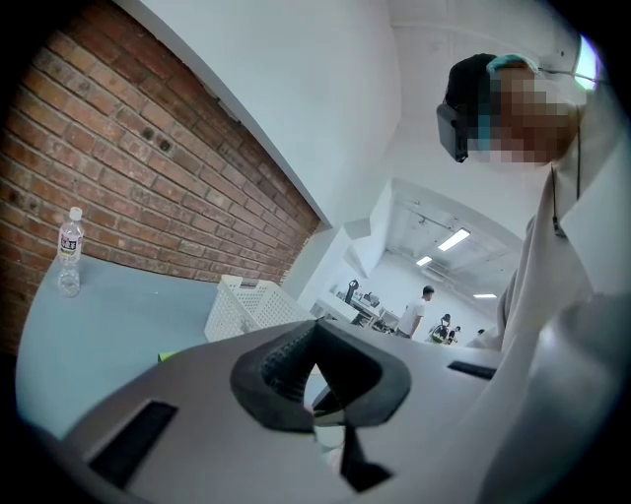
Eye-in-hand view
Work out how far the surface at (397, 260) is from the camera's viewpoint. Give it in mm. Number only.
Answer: 4834
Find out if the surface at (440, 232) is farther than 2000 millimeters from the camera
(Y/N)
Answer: Y
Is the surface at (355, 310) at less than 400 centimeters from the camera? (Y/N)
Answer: Y
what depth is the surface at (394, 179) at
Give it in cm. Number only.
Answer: 121.4
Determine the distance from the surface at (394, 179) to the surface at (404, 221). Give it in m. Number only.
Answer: 2.695
